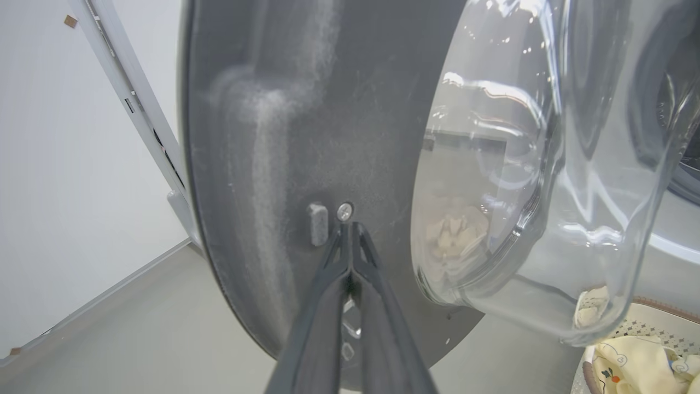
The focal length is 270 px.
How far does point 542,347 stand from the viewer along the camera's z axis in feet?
1.629

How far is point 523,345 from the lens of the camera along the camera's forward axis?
50.7cm

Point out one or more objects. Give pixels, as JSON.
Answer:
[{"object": "screw", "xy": [345, 211]}, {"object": "washing machine door", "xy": [327, 109]}]

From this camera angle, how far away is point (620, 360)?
0.399 m

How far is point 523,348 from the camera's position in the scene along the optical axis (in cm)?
50.2

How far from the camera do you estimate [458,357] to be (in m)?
0.514
